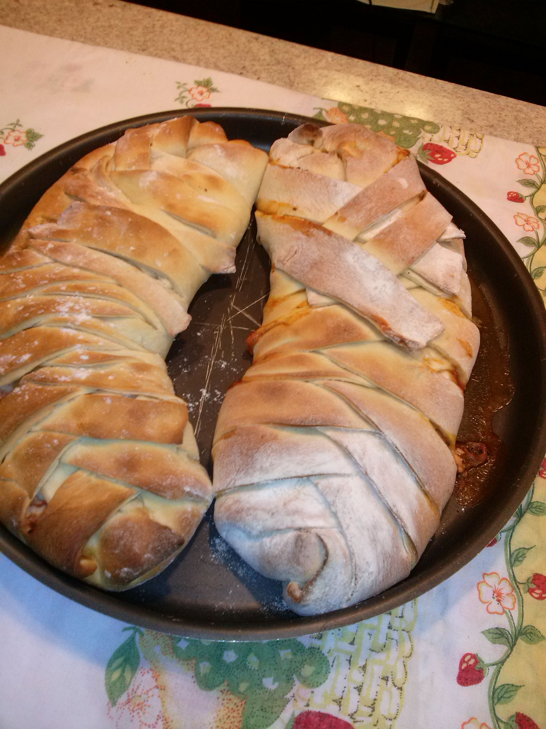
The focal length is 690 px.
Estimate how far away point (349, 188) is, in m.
0.427
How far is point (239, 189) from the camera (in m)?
0.472
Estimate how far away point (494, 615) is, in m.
0.395
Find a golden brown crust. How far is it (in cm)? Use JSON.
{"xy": [344, 372], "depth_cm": 38.2}
